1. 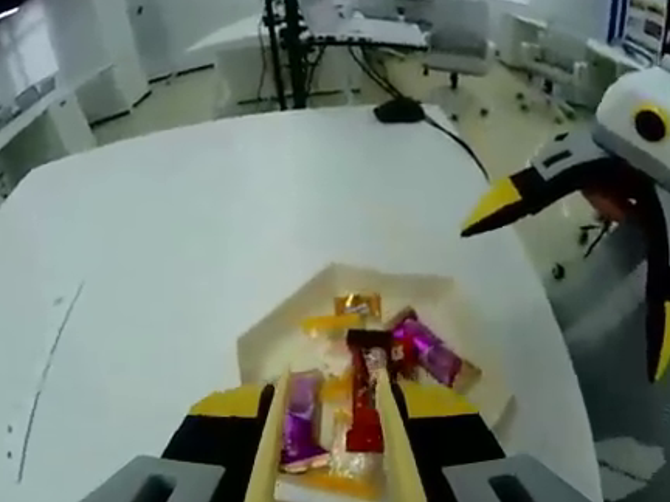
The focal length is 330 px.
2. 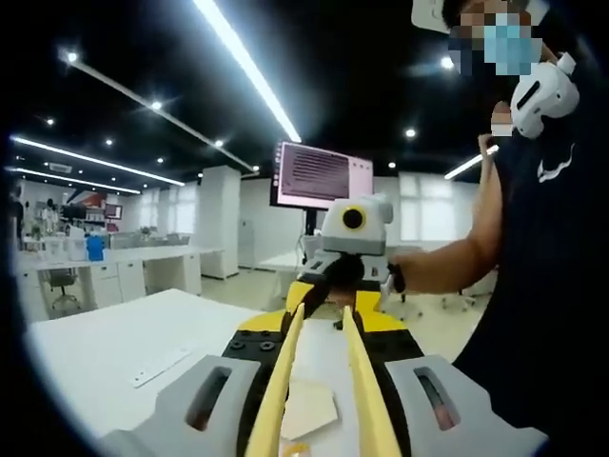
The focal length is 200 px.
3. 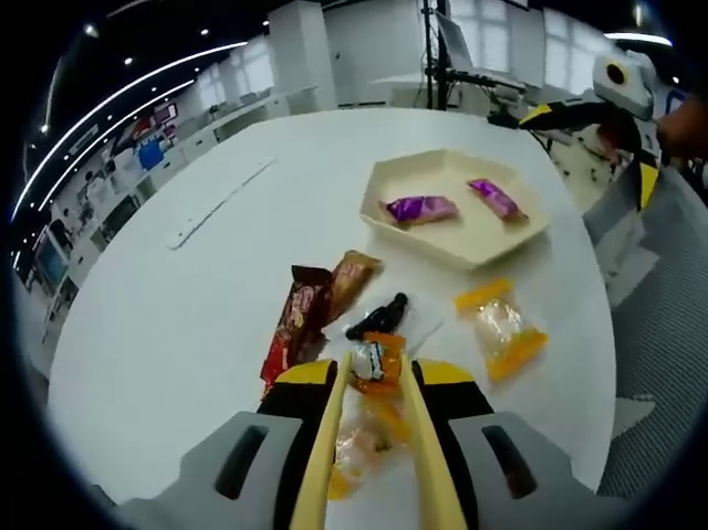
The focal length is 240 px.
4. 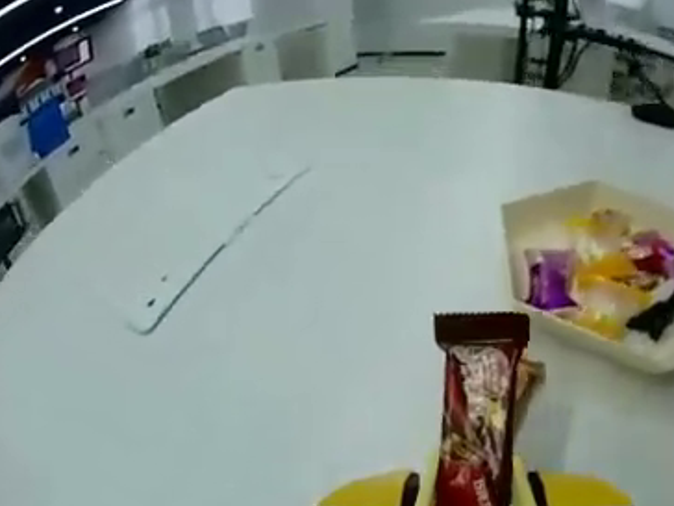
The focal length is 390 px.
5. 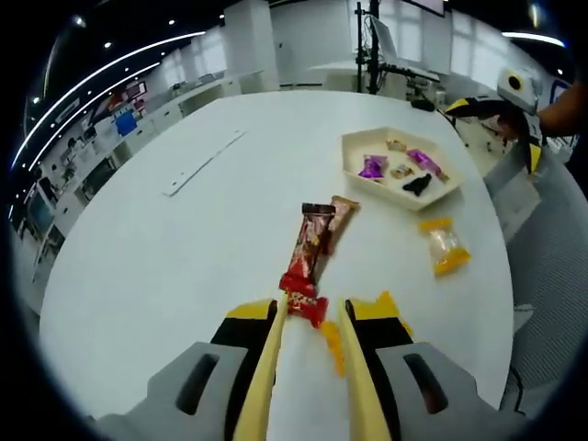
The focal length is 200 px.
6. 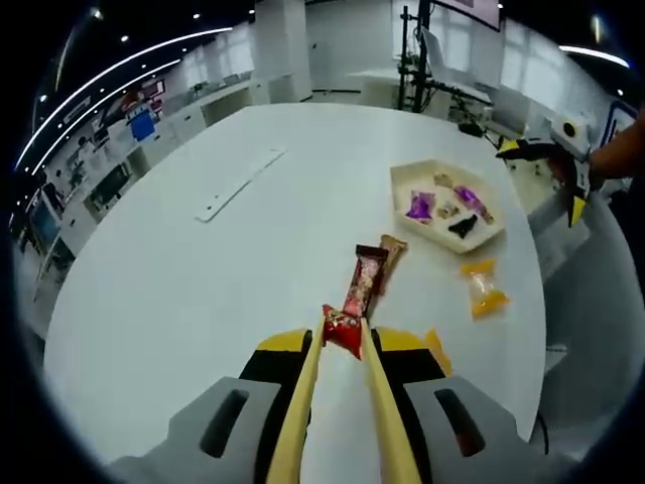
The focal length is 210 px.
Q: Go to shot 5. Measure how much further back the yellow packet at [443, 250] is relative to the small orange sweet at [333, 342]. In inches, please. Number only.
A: 1.3
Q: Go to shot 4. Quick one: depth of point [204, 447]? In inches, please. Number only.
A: 9.3
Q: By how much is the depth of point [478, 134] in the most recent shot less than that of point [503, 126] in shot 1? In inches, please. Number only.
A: 61.2
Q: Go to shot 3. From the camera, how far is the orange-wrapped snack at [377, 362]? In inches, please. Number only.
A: 5.3
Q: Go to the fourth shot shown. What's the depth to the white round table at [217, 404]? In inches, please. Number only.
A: 10.3
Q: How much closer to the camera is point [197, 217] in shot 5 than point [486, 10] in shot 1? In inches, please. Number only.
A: 61.8
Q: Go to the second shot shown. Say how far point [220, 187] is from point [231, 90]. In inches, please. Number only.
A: 95.9
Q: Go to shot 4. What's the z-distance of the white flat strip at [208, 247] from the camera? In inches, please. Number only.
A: 16.6
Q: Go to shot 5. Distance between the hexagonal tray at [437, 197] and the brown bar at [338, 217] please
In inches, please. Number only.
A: 5.3
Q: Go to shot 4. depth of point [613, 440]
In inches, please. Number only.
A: 6.5
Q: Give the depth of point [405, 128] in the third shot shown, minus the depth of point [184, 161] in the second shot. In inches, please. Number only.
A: -134.1
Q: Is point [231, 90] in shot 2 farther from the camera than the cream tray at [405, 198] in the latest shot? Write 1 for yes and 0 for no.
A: 1
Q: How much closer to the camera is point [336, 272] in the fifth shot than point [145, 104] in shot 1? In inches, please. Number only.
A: 120.1
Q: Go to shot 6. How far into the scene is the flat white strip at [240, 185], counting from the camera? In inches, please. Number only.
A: 15.9
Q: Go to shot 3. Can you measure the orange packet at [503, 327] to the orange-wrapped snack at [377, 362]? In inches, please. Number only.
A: 3.5
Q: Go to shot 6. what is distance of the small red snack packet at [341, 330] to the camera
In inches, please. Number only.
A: 5.1
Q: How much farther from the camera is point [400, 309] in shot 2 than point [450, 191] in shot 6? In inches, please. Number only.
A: 89.0
